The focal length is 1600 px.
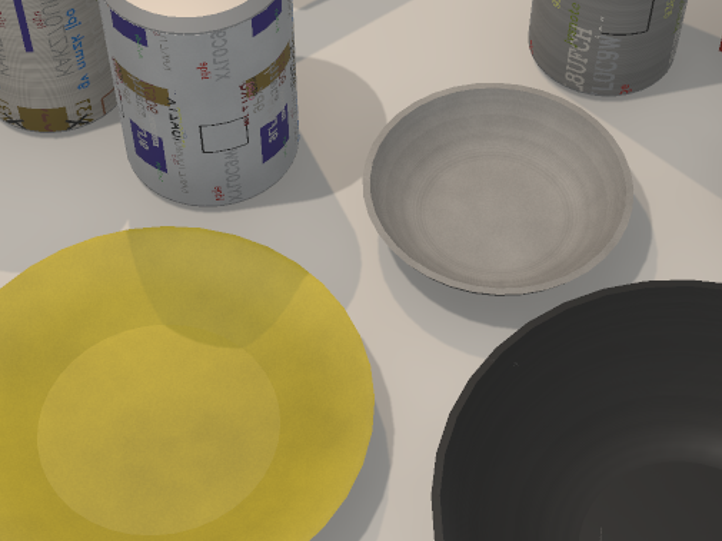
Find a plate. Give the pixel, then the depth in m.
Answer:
[152, 417], 0.605 m

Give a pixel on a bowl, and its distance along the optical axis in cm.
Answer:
[498,189], 66.8 cm

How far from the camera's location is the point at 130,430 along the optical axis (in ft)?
1.973

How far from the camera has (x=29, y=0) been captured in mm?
623

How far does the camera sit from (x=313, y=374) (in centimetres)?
60.7

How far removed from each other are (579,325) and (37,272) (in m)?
0.210

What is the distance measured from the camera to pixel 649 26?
2.188 feet

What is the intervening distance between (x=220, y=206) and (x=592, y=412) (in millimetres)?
180

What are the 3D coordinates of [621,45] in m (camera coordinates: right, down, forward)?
(0.109, -0.094, 0.673)

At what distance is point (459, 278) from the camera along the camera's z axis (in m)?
0.635

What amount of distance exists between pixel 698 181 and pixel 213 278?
0.687 feet

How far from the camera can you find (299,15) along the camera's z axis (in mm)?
733

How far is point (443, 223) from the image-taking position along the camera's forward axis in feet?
2.159

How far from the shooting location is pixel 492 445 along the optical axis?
0.573 metres

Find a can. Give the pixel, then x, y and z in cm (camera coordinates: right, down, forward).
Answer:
(202,59), at (-5.9, -7.8, 59.2)

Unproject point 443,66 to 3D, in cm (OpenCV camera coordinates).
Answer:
(3.7, -9.1, 71.5)
